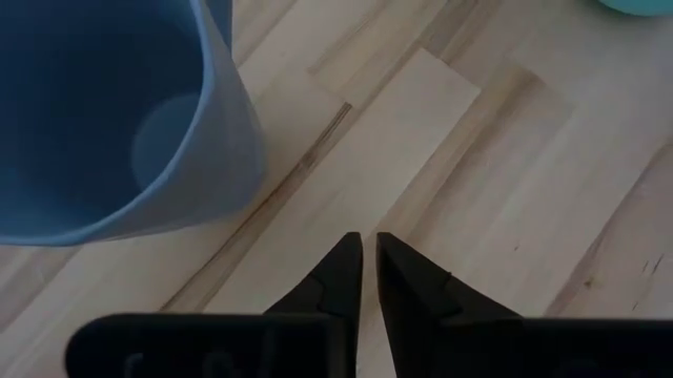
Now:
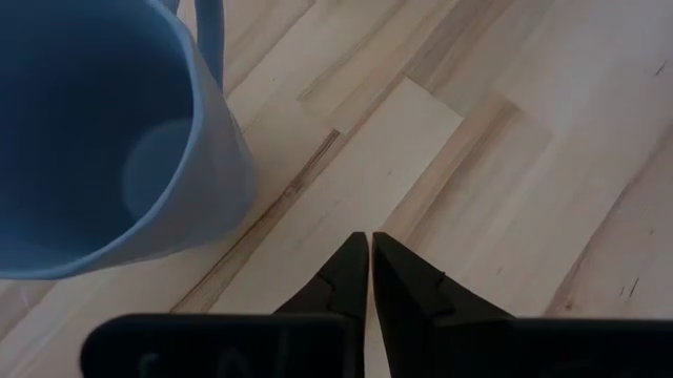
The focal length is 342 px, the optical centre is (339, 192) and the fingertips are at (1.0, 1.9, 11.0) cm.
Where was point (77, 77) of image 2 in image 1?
[82, 44]
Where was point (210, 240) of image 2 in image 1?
[219, 217]
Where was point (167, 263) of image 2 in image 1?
[180, 236]
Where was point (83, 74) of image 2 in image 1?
[88, 41]
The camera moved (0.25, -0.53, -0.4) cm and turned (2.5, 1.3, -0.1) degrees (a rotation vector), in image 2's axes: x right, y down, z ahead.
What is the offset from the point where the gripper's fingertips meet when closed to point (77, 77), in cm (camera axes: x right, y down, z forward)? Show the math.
In image 1: (82, 44)
Lens distortion: small
Without the rotation = (82, 44) rotated by (-2.5, -1.3, 0.1) degrees = (75, 59)
Disparity in y = 59 − 77 = -18 px
Pixels from centre = 59 − 192 = -133 px
Depth = (focal length × move down − pixels from centre × move ahead) / disparity = (342 × (-0.53) − (-133) × (-0.4)) / (-18) = (-181.26 − 53.2) / (-18) = -234.46 / (-18) = 13.0 cm
Right of the camera ≈ -10.1 cm
Down from the camera ≈ -4.5 cm
Offset = (right, down, depth) − fingertips = (-10.1, -4.5, 13.0) − (1.0, 1.9, 11.0) = (-11.1, -6.4, 2.0) cm
Between the fingers? no
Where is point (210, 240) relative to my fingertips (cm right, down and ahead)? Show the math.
In image 1: (219, 217)
Lens distortion: small
Without the rotation = (219, 217) rotated by (-2.5, -1.3, 0.1) degrees = (210, 232)
Disparity in y = 232 − 240 = -8 px, too small to triangulate
Depth by eye ≈ 16.8 cm
Right of the camera = (x − centre x) × depth / focal length = (210 − 339) × 16.8 / 342 = -6.3 cm
Down from the camera = (y − centre y) × depth / focal length = (240 − 192) × 16.8 / 342 = 2.4 cm
Offset = (right, down, depth) − fingertips = (-6.3, 2.4, 16.8) − (1.0, 1.9, 11.0) = (-7.3, 0.5, 5.8) cm
Between the fingers? no
